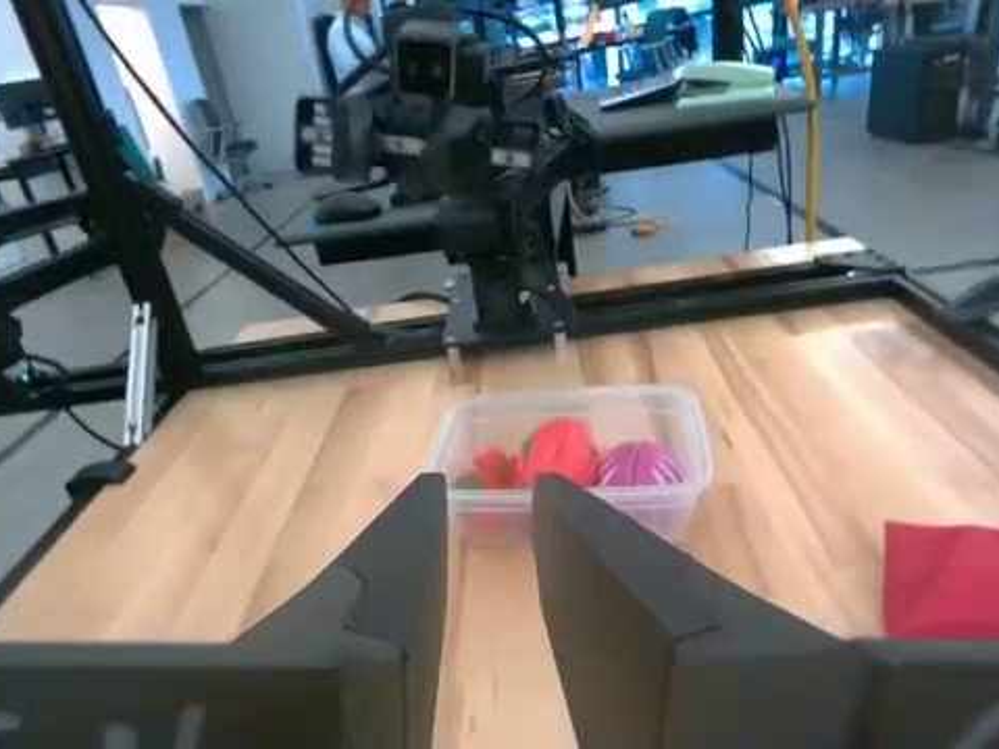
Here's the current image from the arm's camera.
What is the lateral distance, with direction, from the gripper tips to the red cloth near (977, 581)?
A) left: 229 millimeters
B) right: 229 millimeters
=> B
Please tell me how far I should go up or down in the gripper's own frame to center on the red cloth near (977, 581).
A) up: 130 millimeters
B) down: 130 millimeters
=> B
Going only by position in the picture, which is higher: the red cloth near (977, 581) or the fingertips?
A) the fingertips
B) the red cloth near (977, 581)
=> A
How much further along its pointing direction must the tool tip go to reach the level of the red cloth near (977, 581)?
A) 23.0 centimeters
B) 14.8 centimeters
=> B
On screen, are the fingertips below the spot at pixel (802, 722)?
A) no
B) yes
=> A
